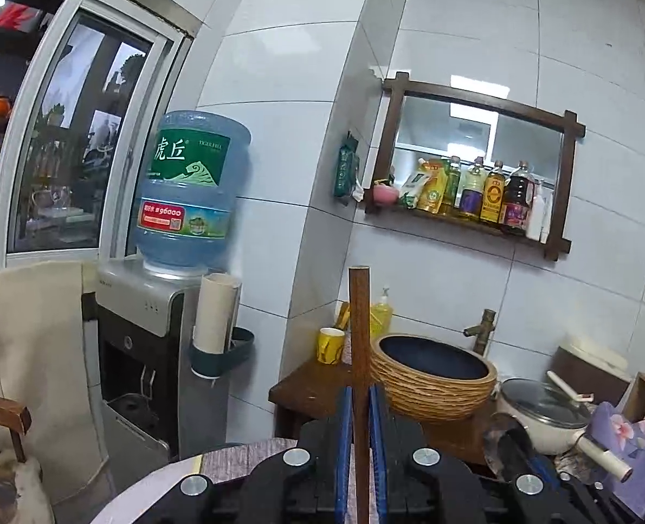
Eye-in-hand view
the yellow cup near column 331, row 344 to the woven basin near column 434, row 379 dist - 43 centimetres.
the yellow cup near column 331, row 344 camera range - 107 centimetres.
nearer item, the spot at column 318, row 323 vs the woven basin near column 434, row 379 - The woven basin near column 434, row 379.
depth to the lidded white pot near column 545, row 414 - 60 centimetres.
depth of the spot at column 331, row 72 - 83 centimetres.
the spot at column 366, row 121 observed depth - 109 centimetres.
